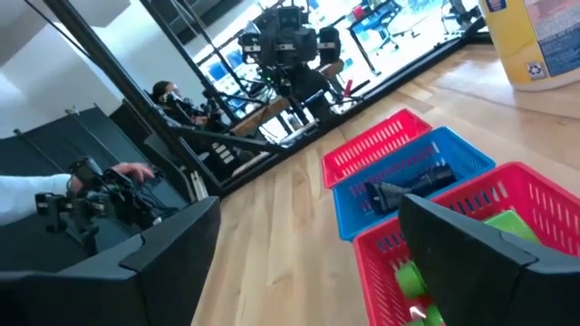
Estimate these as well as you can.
Is the fingertip distance to the red basket at column 512, row 188 shorter than 110 millimetres?
no
